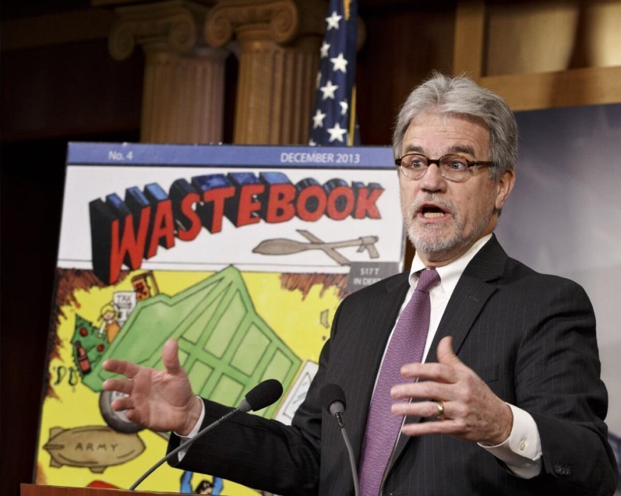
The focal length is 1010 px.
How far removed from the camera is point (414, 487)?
2.07m

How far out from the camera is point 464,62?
492 centimetres

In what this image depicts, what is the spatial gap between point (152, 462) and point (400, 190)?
1.48 metres

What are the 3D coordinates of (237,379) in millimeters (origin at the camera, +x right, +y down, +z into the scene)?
(-249, 446, 3434)

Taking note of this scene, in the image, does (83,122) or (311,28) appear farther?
(83,122)

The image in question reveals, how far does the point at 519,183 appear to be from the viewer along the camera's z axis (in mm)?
4586

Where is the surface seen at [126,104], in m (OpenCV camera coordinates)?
(-1.14, -0.89, 6.26)

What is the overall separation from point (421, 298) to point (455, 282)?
88 millimetres

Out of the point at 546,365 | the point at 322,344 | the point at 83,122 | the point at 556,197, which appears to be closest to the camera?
the point at 546,365

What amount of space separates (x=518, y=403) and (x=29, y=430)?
5504 millimetres

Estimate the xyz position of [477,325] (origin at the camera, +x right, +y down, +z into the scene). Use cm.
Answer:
(36, 17, 218)

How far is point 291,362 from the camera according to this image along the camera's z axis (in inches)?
135

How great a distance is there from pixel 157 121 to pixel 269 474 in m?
3.50

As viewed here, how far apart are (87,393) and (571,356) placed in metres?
2.03

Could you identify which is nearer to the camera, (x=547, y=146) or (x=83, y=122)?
(x=547, y=146)

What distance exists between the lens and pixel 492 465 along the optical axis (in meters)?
2.03

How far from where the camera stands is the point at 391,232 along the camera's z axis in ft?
11.3

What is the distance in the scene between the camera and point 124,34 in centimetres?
580

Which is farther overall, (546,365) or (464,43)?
(464,43)

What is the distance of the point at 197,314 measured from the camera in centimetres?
355

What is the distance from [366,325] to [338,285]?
1003 mm

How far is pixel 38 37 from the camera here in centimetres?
658

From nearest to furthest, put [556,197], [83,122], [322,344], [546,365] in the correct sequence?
1. [546,365]
2. [322,344]
3. [556,197]
4. [83,122]
